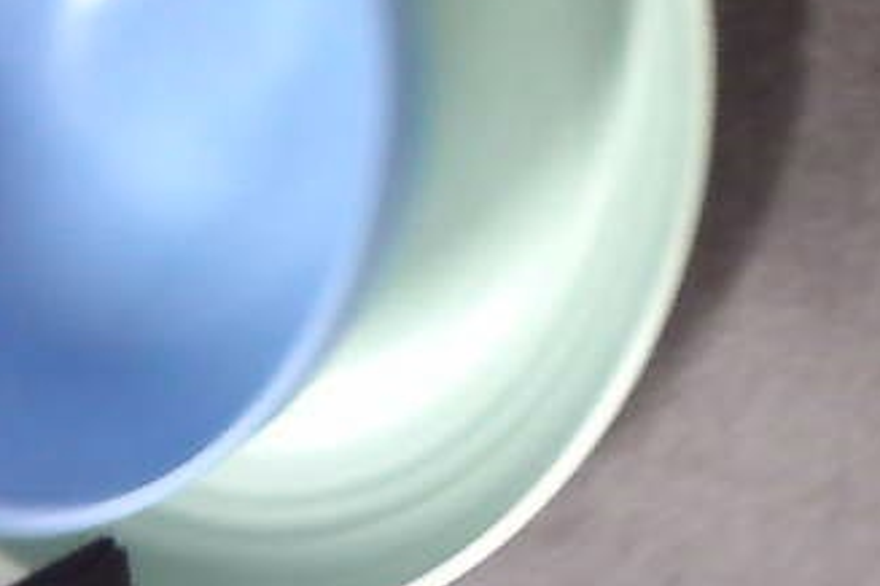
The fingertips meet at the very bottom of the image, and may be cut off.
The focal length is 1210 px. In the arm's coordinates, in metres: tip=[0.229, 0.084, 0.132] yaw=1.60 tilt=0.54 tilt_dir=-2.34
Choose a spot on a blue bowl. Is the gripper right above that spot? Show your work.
Blue bowl: at (52, 111)
Where the gripper would land: (794, 456)
Offset right in the picture ~ -0.150 m
Offset up in the picture ~ 0.065 m
Picture right, in the arm's axes = (cos(yaw), sin(yaw)) = (cos(1.60), sin(1.60)) = (-0.029, 1.000)
Picture up, in the arm's axes = (-sin(yaw), cos(yaw)) = (-1.000, -0.029)
Move = offset right * picture right + offset up * picture up = -0.150 * (-0.029, 1.000) + 0.065 * (-1.000, -0.029) = (-0.061, -0.152) m
Goal = tip + move = (0.229, 0.084) + (-0.061, -0.152) = (0.168, -0.068) m
Distance to move = sqrt((-0.061)**2 + (-0.152)**2) = 0.164 m
Lined up (within 0.02 m)? 0.164 >= 0.02, so no
